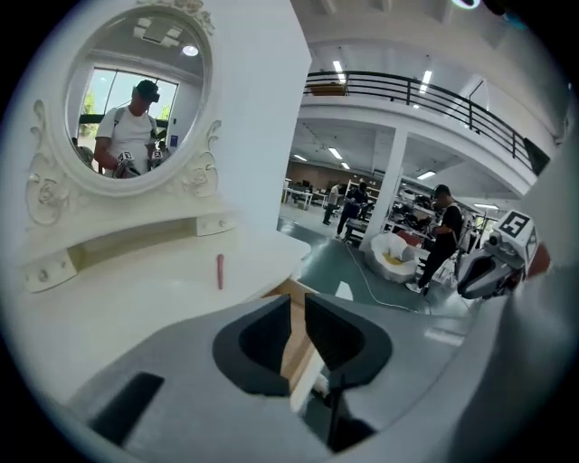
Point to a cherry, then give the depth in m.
This photo doesn't show any cherry.
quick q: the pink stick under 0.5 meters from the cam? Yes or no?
Yes
